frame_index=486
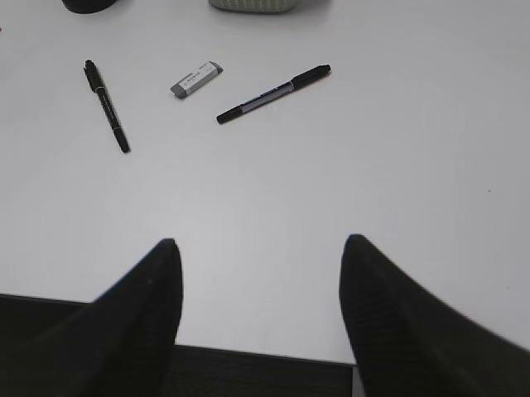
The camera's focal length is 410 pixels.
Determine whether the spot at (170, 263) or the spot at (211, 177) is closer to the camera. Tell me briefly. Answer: Looks like the spot at (170, 263).
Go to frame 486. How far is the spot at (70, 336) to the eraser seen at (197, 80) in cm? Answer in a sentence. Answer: I get 39.9 centimeters.
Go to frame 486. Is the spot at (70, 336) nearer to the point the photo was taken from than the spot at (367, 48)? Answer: yes
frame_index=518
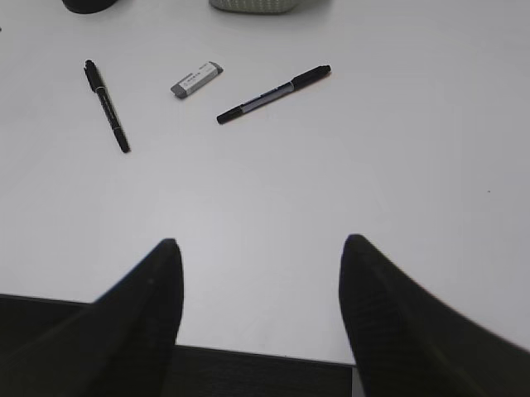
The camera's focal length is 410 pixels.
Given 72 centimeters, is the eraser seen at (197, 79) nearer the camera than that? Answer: yes
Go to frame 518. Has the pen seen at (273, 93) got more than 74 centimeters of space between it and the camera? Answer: no
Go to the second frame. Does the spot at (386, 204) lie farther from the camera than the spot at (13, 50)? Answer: no
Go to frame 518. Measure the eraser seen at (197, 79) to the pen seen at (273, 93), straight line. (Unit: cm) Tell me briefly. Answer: Straight line: 8.6 centimeters.
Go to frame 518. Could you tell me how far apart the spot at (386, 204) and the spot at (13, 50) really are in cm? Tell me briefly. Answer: Somewhere around 47.0 centimeters.
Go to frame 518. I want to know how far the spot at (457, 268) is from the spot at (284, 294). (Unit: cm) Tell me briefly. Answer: About 14.3 centimeters apart.
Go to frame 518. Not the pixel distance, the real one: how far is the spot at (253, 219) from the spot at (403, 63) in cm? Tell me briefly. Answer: About 24.8 centimeters, straight-line.
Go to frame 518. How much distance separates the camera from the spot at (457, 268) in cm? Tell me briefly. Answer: Looks like 33.5 centimeters.
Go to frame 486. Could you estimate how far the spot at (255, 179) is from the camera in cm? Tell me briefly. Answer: Roughly 38.7 centimeters.
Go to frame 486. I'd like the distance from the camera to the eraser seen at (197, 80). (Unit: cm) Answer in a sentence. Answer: The eraser seen at (197, 80) sits about 44.3 centimeters away.
